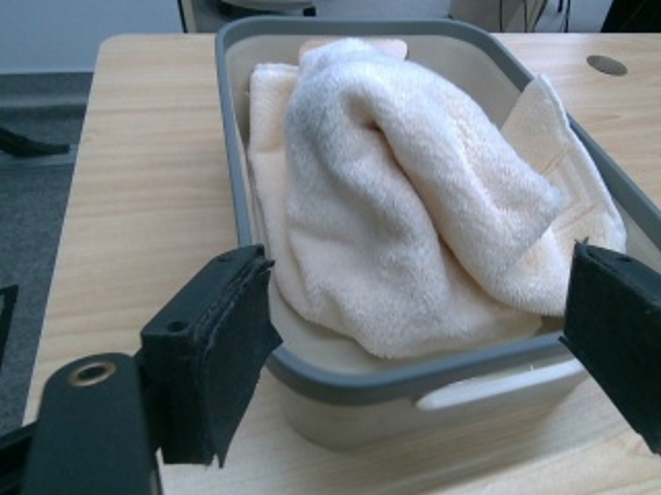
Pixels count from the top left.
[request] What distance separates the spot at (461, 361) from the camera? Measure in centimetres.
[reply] 14.4
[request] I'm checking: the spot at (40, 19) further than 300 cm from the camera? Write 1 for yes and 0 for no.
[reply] 0
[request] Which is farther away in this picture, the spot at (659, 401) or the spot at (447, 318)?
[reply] spot at (447, 318)
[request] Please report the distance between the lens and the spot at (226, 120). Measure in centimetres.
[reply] 22.1
